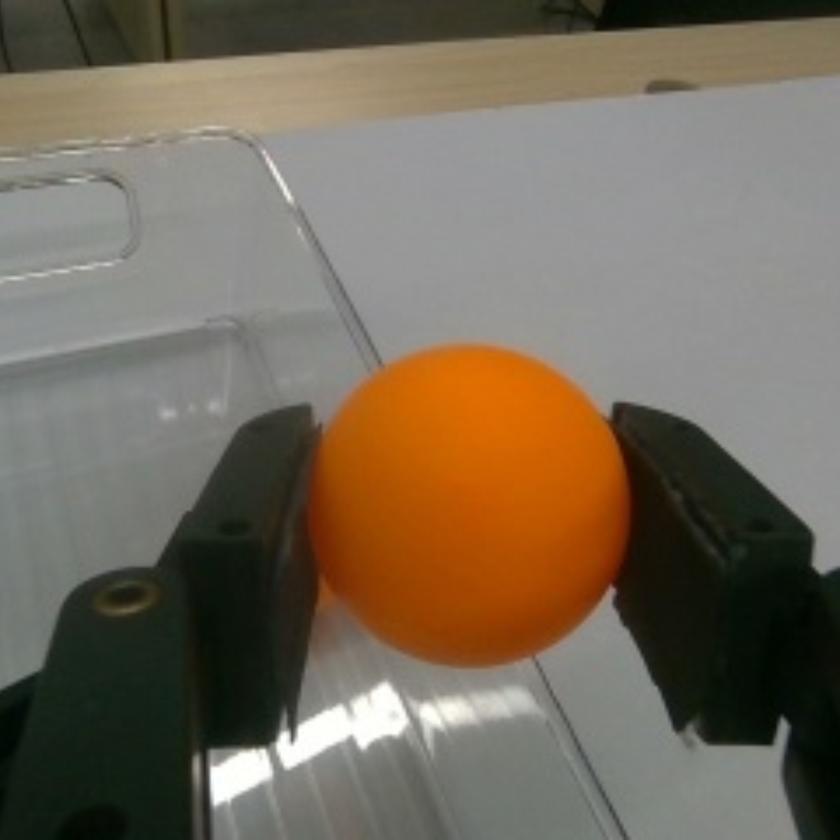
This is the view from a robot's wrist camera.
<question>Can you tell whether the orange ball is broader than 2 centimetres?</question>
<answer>yes</answer>
